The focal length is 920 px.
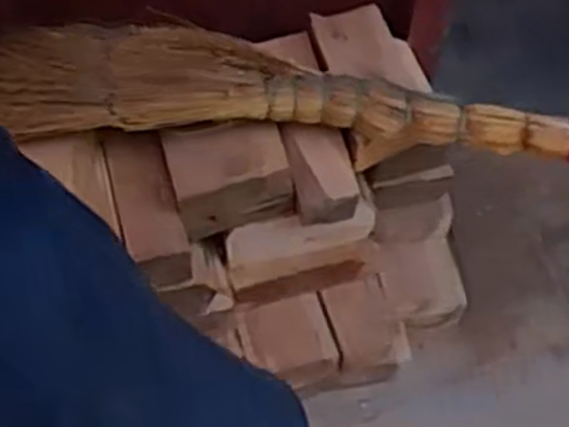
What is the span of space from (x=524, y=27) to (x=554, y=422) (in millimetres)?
679

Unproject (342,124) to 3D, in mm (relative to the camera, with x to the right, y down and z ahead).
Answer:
(60, -93, 961)

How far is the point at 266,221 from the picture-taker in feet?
3.390

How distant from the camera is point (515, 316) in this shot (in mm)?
1300

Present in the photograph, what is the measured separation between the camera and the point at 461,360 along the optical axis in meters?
1.269

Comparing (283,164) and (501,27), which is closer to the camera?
(283,164)

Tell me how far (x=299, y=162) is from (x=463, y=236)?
42.9 centimetres

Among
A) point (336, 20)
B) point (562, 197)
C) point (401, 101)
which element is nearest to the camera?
point (401, 101)

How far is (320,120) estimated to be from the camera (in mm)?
960

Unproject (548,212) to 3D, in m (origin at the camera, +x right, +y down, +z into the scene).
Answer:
(0.396, -0.001, 1.391)

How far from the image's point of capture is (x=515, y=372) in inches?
49.85

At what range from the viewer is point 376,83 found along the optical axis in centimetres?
95.3

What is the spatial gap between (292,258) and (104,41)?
32.9cm

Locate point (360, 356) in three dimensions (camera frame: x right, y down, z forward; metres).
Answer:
(0.095, 0.178, 1.159)

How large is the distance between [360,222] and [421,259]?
0.147 meters

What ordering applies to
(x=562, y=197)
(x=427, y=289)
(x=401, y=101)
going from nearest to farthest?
(x=401, y=101), (x=427, y=289), (x=562, y=197)

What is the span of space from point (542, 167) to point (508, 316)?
26.1cm

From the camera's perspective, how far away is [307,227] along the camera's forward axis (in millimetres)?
1063

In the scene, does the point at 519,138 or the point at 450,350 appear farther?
the point at 450,350

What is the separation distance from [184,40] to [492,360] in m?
0.619

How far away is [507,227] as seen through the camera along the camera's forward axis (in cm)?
135.8

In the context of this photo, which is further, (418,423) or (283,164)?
(418,423)

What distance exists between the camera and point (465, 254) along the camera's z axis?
1.316 m
